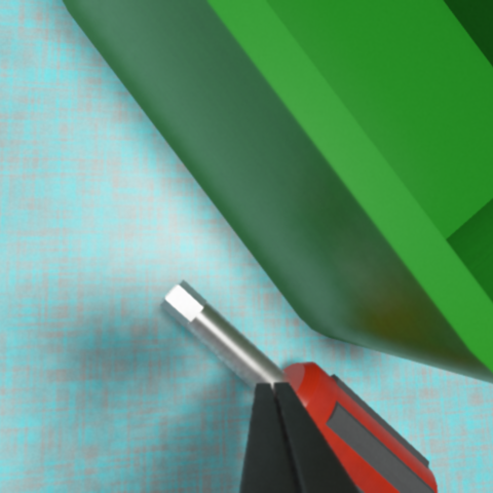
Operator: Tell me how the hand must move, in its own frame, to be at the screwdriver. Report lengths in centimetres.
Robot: Right: 1.5 centimeters; down: 0.8 centimeters; forward: 1.0 centimeters
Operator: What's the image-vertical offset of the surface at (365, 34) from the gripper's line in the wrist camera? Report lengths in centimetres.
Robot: Up: 9.6 centimeters
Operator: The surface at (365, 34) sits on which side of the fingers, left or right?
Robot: Right
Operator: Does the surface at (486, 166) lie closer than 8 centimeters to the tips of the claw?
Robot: No
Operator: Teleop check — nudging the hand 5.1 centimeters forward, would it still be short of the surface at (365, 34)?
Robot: Yes
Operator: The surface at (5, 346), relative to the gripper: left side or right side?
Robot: Left
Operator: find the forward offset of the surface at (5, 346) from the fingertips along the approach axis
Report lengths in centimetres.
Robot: Around 2.7 centimeters
